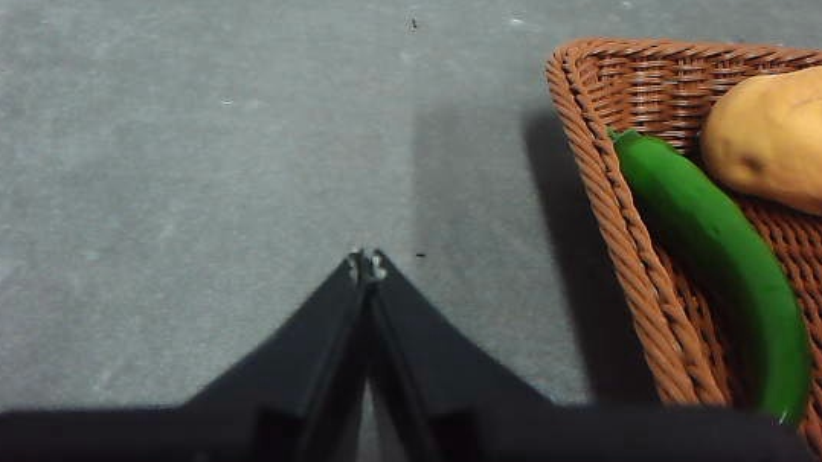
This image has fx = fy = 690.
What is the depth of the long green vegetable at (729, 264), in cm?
25.5
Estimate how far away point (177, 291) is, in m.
0.285
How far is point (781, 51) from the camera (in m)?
0.347
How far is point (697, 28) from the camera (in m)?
0.525
